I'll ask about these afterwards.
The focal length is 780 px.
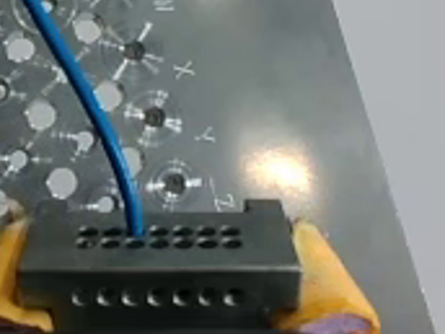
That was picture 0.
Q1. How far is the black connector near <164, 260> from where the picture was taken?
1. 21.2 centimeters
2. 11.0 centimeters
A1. 2

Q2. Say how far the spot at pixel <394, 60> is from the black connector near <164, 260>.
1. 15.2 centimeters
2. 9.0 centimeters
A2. 1

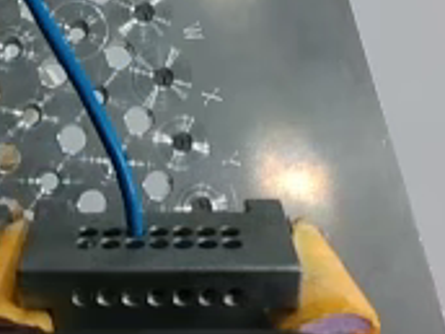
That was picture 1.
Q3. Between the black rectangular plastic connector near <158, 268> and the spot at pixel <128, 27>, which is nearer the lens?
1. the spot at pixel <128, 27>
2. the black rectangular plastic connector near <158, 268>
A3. 2

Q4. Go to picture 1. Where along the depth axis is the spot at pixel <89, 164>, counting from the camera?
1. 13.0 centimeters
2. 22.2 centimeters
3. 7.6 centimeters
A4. 2

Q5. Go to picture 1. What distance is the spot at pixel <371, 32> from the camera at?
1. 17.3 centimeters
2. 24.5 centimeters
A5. 2

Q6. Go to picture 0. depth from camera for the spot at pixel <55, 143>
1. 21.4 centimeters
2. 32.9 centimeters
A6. 1

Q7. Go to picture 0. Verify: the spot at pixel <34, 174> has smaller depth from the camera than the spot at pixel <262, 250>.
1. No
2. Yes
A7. 1

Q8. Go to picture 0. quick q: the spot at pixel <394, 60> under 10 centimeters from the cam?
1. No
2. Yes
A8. 1

